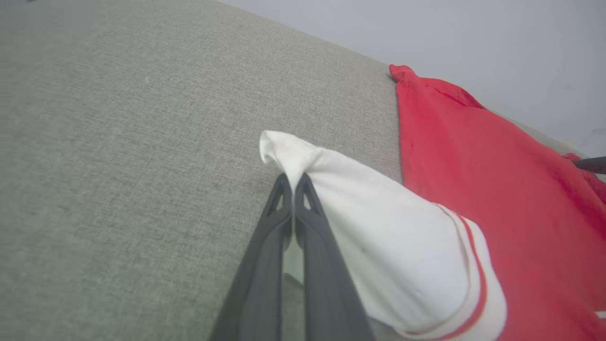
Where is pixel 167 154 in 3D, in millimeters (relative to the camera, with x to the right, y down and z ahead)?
(-82, -5, 141)

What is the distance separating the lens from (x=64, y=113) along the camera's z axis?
0.141m

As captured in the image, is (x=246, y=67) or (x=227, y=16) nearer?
(x=246, y=67)

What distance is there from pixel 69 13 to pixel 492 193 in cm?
44.2

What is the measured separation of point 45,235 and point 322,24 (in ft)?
1.797

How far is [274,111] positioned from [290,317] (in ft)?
0.477

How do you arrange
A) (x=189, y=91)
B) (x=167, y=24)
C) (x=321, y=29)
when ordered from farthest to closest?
(x=321, y=29) → (x=167, y=24) → (x=189, y=91)

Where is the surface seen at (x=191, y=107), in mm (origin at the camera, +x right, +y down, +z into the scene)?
(-81, -41, 171)

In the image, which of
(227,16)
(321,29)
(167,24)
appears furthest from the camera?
(321,29)

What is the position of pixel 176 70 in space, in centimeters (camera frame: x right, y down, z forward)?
(-10.6, -7.8, 19.4)

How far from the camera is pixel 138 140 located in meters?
0.141

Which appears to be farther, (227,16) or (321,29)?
(321,29)

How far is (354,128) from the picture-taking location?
212 mm

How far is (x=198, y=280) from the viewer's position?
0.355 ft

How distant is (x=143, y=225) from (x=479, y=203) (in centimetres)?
24.2

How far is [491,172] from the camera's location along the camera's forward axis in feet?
0.733

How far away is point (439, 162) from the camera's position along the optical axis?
212 millimetres

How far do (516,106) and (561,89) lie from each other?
9.5 cm

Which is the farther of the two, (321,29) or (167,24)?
(321,29)

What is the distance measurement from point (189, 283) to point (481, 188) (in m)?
0.239

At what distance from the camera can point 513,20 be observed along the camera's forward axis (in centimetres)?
44.0

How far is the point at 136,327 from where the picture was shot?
0.093 metres

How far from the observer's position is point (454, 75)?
1.747 ft
